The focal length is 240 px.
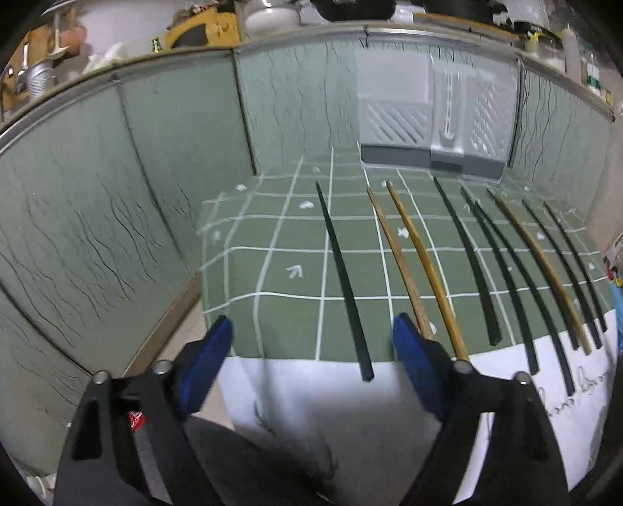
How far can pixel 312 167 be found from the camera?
0.344 metres

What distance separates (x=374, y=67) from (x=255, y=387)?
14.88 inches

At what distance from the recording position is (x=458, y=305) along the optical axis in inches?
6.12

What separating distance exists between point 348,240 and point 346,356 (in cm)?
10.9

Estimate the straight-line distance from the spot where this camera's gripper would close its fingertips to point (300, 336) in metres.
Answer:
0.027

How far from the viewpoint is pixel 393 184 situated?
0.288 meters

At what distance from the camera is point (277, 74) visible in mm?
610

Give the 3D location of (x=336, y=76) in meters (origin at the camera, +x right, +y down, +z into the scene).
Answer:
(0.074, -0.536, 0.555)

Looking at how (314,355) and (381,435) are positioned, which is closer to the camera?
(381,435)

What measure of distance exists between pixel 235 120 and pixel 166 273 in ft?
1.842

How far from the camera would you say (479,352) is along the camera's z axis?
0.411ft

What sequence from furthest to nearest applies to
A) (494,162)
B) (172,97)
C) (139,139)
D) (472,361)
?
(172,97) > (139,139) > (494,162) > (472,361)

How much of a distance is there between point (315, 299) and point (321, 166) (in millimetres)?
243

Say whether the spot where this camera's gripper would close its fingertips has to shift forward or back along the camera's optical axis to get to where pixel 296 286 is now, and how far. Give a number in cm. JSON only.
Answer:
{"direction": "forward", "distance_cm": 5.0}

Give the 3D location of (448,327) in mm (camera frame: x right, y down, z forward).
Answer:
(96, 48, 143)

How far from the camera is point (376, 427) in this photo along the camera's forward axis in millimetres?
105

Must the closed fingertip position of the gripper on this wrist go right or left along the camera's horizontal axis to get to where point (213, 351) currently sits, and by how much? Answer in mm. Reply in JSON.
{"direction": "left", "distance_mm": 41}

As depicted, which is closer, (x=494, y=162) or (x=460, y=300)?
(x=460, y=300)

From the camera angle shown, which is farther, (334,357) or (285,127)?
(285,127)

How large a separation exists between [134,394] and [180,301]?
0.760m

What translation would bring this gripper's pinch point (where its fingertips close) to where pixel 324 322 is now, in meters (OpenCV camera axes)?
(0.009, 0.008, 0.027)

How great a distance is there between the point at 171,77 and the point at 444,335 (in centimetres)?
77.0

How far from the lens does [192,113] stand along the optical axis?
543 millimetres

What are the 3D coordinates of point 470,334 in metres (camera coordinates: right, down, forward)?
(0.113, 0.055, 0.137)

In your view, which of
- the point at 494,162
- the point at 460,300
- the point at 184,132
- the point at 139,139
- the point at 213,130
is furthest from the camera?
the point at 213,130

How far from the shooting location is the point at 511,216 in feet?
0.748

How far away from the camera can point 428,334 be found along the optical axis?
142 mm
